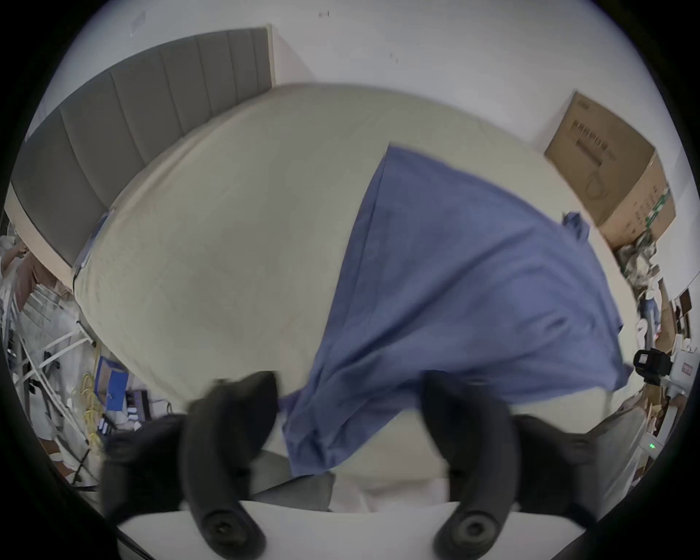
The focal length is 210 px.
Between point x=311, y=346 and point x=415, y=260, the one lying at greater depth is point x=415, y=260.
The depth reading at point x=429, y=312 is 18 centimetres.
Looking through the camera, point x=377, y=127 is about 36 centimetres away.
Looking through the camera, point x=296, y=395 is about 14 centimetres away.
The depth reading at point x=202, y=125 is 40 centimetres.
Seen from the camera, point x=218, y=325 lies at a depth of 16 centimetres.
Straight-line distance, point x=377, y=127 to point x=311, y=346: 44 centimetres.
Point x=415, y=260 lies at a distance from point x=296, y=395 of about 17 centimetres.
